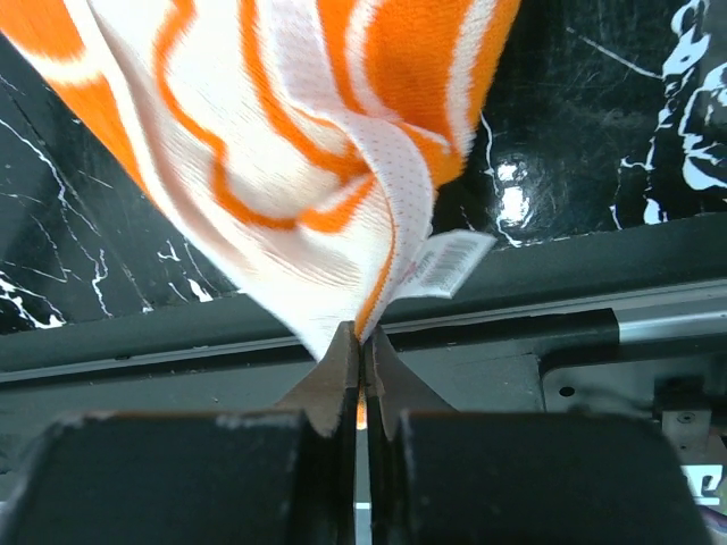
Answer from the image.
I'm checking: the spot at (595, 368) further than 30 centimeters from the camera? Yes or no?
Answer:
no
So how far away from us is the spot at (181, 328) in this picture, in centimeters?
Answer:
22.8 centimeters
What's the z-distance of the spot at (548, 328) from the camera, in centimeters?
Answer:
18.9 centimeters
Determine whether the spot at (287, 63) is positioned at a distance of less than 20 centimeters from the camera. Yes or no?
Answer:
yes
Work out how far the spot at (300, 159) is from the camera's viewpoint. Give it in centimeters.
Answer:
14.6 centimeters
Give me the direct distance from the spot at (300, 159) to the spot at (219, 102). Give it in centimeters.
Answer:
3.3 centimeters
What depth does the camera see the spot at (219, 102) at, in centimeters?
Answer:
14.6 centimeters
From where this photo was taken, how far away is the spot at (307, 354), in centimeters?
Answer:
22.3 centimeters
